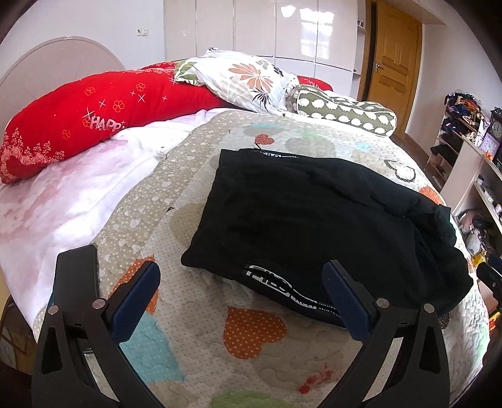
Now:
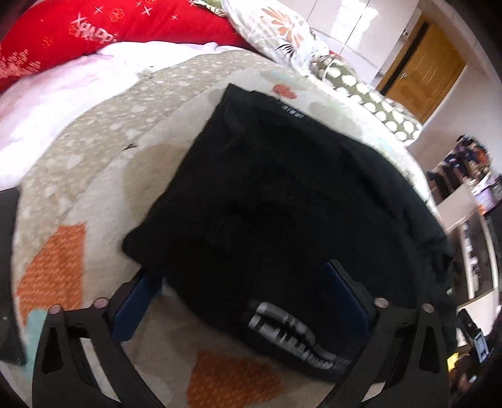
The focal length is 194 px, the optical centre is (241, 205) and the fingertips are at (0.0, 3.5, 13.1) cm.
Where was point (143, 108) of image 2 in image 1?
[169, 183]
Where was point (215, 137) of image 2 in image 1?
[219, 192]
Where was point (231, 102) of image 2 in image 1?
[225, 165]
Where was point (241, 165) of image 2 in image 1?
[238, 205]
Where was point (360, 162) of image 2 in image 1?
[325, 175]
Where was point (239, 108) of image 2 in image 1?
[232, 168]
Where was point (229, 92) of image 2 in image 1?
[223, 156]
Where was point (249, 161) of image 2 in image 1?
[242, 202]
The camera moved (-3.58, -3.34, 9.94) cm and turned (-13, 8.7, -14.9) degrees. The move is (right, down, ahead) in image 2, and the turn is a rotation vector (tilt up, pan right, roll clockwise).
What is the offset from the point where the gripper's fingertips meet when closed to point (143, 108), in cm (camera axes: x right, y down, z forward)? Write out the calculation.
In image 1: (169, 183)
Lens distortion: too large to triangulate
Depth ~ 18.2 cm
Right of the camera ~ -11.3 cm
Down from the camera ~ -11.2 cm
From the fingertips = (right, down, depth) - fingertips = (-11.3, -11.2, 18.2) - (0.0, 3.5, 13.1) = (-11.3, -14.7, 5.1) cm
Would closing now pinch that exact spot? no
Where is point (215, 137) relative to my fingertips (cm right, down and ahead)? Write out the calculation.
In image 1: (219, 192)
Lens distortion: too large to triangulate
Depth ~ 16.9 cm
Right of the camera ~ -2.4 cm
Down from the camera ~ -6.2 cm
From the fingertips = (right, down, depth) - fingertips = (-2.4, -6.2, 16.9) - (0.0, 3.5, 13.1) = (-2.4, -9.7, 3.8) cm
Would closing now pinch that exact spot? no
